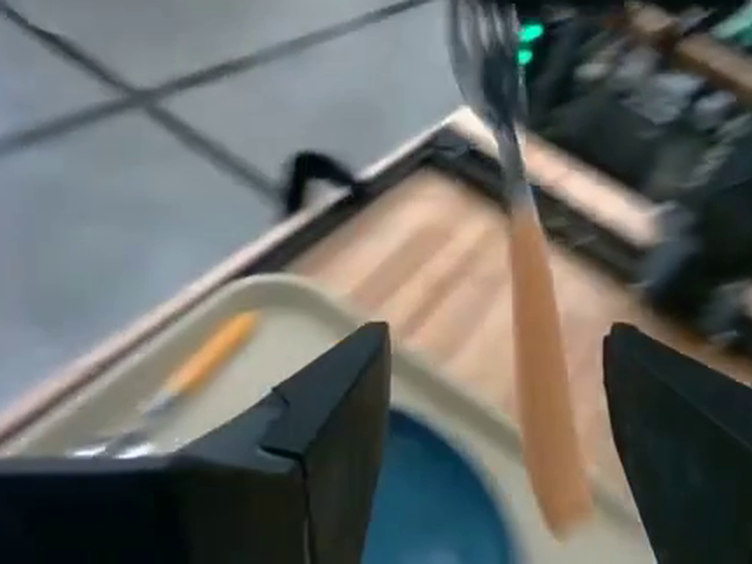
the blue dish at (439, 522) offset above or below gripper aim (wrist camera): 28.4 centimeters down
the blue dish along-axis offset from fingertips: 23.7 centimeters
depth to the tray at (309, 321): 51.8 centimeters
